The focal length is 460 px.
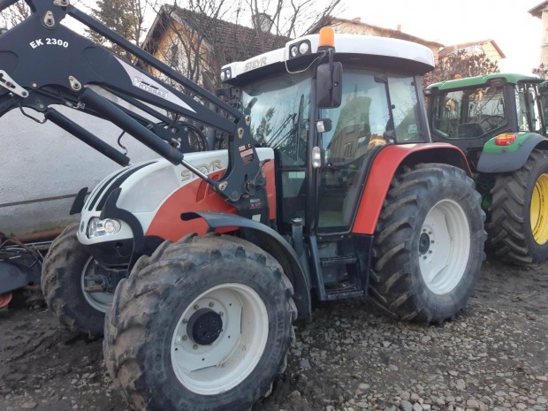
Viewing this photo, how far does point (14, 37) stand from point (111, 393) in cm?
198

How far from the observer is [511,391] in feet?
8.80

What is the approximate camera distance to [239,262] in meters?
2.43

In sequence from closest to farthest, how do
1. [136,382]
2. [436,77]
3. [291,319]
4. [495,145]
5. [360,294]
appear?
1. [136,382]
2. [291,319]
3. [360,294]
4. [495,145]
5. [436,77]

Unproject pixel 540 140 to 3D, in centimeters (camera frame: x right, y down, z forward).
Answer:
(283, -69, 493)

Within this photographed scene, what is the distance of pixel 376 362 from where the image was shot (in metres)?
3.03

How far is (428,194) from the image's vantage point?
133 inches

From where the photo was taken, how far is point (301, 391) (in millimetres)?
2703

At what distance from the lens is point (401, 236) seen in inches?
128

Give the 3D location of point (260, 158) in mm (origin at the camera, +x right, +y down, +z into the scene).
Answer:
(-93, -320, 3168)

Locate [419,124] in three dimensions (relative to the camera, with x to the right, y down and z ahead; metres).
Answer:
(1.20, -0.67, 3.85)

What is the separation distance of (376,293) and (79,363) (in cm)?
210

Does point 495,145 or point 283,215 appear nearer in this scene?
point 283,215

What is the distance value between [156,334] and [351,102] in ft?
6.92

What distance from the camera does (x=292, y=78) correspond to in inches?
131

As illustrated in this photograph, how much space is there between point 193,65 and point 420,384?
697 centimetres

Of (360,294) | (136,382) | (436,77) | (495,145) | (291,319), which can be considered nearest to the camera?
(136,382)

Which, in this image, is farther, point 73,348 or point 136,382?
point 73,348

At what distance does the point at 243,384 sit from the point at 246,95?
2.21 meters

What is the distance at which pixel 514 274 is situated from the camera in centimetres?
477

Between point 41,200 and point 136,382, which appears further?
point 41,200

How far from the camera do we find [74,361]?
10.2ft

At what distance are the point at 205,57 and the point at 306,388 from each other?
6.91 m
